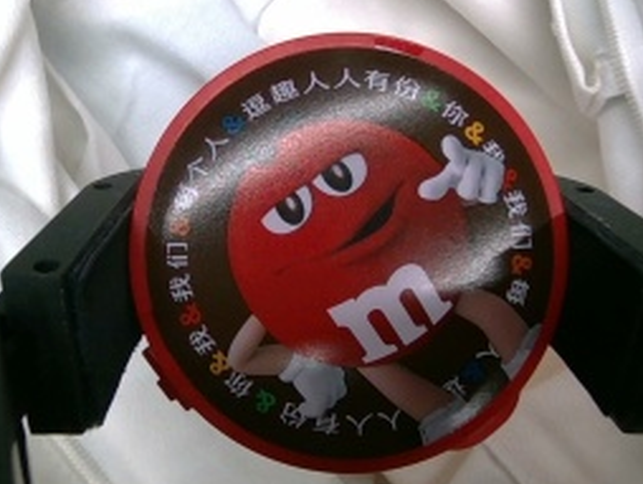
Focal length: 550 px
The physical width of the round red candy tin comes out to 7 cm.
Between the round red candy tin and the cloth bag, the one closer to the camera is the round red candy tin.
